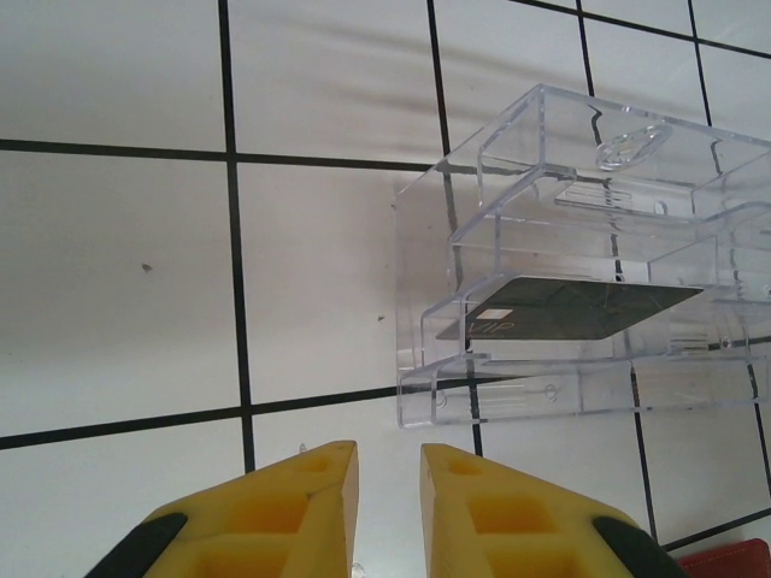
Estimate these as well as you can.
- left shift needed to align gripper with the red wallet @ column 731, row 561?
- nope
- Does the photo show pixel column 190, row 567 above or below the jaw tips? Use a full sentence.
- Pixel column 190, row 567 appears below the jaw tips in the photo.
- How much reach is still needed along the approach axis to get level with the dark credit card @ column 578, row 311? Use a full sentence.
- Counting only the direction the gripper points, the dark credit card @ column 578, row 311 is ahead of the jaw tips by 8.5 centimetres.
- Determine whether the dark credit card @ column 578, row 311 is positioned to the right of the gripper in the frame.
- yep
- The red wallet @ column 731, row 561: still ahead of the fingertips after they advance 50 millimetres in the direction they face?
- yep
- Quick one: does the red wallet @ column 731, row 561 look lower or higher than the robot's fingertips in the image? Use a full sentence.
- In the image, the red wallet @ column 731, row 561 appears lower than the robot's fingertips.
